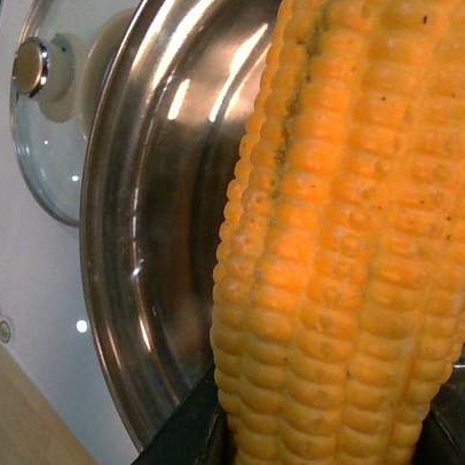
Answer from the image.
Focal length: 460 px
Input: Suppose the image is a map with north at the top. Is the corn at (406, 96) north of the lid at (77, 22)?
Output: no
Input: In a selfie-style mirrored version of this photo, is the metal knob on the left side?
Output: no
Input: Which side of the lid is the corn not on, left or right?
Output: left
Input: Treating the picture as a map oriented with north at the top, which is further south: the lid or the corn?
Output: the corn
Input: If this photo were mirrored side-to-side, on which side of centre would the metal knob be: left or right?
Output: right
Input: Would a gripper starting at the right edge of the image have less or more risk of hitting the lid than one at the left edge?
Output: less
